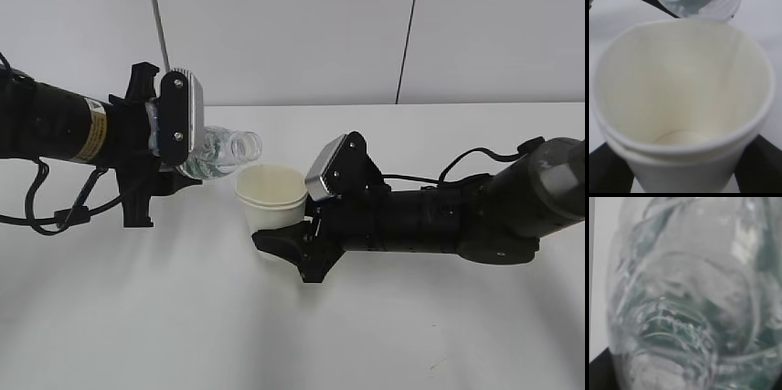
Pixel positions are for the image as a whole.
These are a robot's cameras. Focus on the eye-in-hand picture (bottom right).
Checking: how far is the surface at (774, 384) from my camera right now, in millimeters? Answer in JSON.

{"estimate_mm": 91}

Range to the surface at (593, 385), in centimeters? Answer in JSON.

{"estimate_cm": 7.9}

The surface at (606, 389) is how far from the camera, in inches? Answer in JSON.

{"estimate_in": 3.5}

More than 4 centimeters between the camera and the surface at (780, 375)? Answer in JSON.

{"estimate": true}

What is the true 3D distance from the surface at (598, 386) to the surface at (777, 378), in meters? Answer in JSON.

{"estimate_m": 0.056}

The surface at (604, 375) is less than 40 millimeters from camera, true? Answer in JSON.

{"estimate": false}

